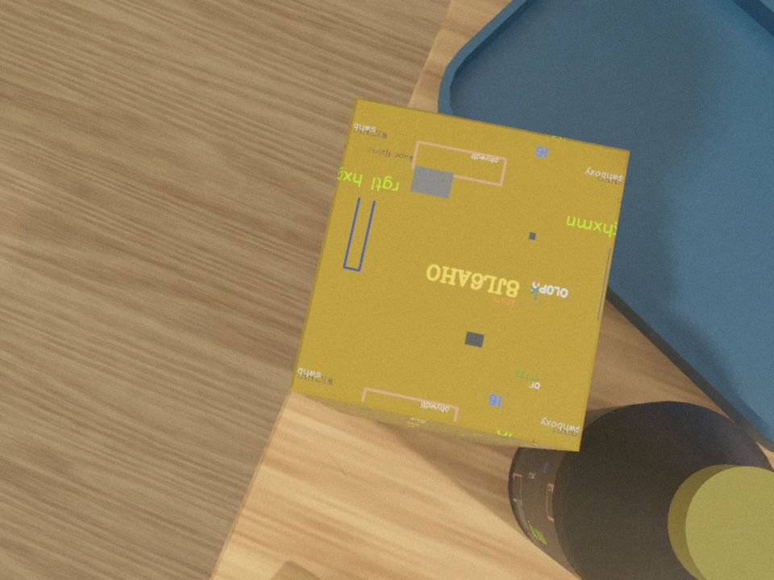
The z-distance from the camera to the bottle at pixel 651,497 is 0.224 m.
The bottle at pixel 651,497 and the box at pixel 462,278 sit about 0.083 m from each other.
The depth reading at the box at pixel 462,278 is 0.193 m.
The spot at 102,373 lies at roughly 1.115 m from the camera.
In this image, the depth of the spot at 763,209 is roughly 0.393 m.
